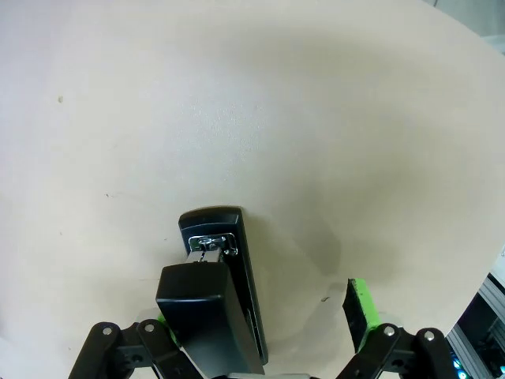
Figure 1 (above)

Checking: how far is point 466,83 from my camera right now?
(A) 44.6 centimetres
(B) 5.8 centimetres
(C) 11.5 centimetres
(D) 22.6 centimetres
C
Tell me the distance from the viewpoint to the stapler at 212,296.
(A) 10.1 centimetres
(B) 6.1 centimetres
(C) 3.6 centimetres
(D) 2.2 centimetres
A
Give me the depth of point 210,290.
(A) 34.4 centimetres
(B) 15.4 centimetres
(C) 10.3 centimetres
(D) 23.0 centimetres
C
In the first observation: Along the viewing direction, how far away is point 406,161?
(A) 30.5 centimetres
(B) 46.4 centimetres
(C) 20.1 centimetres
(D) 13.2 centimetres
D
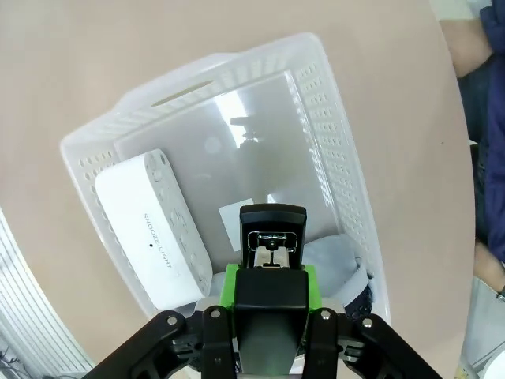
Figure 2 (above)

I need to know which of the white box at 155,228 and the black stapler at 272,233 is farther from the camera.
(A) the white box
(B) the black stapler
A
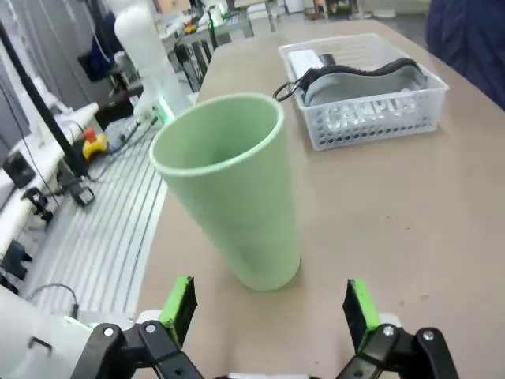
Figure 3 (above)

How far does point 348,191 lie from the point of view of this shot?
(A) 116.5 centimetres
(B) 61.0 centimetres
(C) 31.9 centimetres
C
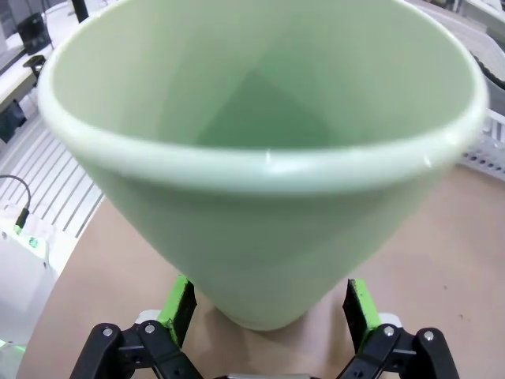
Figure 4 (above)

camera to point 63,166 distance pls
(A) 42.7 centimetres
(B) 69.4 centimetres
A
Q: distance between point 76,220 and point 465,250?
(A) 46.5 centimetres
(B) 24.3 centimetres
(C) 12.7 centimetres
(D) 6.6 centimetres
A
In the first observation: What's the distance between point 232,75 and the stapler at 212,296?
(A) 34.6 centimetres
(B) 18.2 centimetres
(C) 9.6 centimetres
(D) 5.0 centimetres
C
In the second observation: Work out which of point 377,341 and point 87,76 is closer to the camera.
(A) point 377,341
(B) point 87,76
A
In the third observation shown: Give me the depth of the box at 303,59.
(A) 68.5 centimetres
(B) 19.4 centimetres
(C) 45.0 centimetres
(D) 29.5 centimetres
C
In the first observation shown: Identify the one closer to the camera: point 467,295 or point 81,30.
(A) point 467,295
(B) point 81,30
B
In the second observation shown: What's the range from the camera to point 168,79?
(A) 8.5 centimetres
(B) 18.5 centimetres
B
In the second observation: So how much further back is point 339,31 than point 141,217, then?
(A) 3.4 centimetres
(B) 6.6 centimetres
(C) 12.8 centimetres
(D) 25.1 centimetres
A
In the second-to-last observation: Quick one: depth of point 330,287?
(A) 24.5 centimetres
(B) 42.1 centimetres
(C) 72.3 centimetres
A
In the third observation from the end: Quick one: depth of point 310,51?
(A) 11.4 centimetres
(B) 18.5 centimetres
B
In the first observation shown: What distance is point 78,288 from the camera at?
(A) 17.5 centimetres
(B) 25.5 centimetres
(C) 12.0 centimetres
A
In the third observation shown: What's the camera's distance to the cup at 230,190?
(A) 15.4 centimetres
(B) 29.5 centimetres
A
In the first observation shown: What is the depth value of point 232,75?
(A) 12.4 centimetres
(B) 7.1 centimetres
A
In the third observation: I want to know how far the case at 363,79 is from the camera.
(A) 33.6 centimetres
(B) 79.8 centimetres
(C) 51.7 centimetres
A
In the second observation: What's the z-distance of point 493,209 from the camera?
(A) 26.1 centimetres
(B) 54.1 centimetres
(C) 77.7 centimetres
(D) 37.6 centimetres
A
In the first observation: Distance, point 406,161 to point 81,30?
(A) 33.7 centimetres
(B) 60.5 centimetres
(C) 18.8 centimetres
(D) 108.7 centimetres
C
